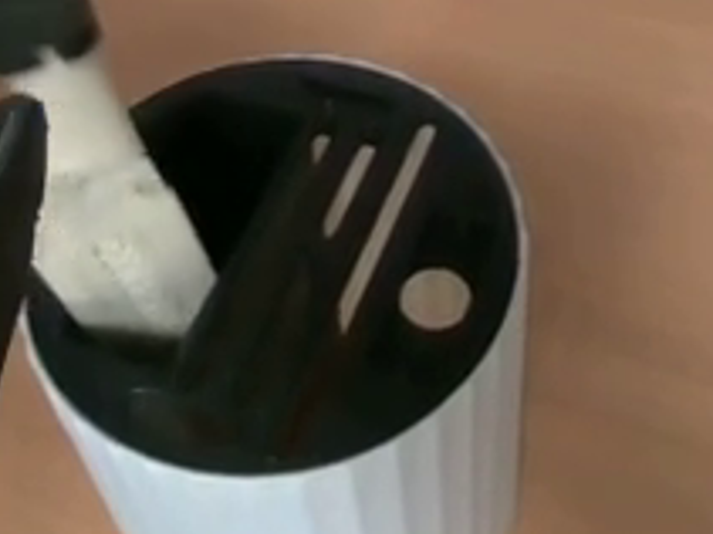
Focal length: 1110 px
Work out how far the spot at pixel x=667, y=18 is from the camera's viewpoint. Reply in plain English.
The spot at pixel x=667, y=18 is at a depth of 64.6 centimeters.
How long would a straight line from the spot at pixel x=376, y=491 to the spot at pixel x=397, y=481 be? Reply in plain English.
The spot at pixel x=397, y=481 lies at a distance from the spot at pixel x=376, y=491 of about 0.6 centimeters.
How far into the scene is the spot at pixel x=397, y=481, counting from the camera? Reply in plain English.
The spot at pixel x=397, y=481 sits 30.2 centimeters from the camera.
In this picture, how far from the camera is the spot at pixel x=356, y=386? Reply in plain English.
The distance from the camera to the spot at pixel x=356, y=386 is 29.6 centimeters.
